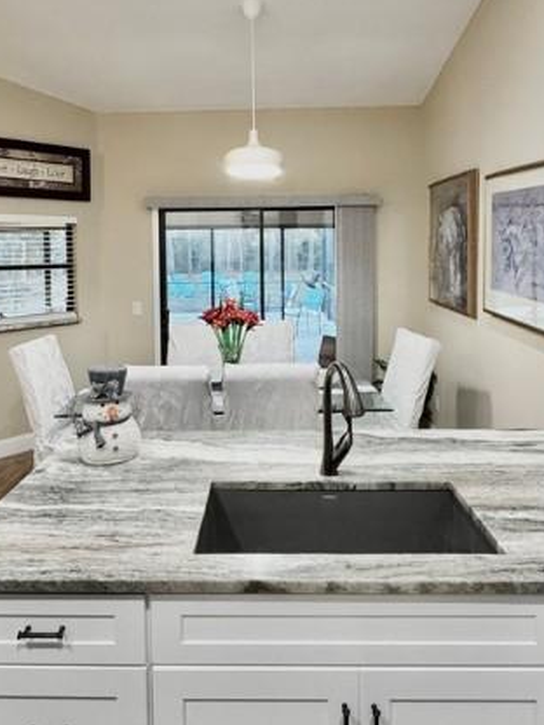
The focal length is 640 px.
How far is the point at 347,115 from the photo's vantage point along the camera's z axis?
17.9 feet

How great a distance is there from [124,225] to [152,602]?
4.69 metres

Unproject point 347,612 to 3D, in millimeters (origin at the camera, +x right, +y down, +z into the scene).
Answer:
(158, 512, 1442)

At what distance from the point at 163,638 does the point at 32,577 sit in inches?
12.0

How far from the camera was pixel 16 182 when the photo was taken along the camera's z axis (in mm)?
4745

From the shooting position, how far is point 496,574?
1.43 meters

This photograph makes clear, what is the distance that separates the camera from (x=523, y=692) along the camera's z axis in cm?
147

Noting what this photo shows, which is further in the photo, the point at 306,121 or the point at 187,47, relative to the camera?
the point at 306,121

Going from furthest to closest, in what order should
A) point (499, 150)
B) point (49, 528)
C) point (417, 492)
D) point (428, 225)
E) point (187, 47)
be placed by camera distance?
point (428, 225) → point (187, 47) → point (499, 150) → point (417, 492) → point (49, 528)

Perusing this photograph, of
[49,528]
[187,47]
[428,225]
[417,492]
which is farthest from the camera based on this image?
[428,225]

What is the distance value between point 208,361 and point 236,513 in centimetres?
285

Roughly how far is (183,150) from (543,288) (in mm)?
3678

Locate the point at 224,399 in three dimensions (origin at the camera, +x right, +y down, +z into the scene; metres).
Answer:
(-0.26, 0.18, 3.46)

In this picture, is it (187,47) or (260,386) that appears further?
(187,47)

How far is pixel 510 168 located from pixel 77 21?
9.11 ft

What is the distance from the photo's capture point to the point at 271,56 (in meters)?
4.39

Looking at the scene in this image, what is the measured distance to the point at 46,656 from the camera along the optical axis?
1.47m

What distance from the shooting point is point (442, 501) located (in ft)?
6.33

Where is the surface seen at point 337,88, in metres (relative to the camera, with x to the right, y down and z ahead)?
(0.54, -2.26, 5.01)

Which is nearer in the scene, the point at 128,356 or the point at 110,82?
the point at 110,82

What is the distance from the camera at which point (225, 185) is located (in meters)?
5.59

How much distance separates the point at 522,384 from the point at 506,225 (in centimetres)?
81

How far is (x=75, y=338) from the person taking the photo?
5526 millimetres
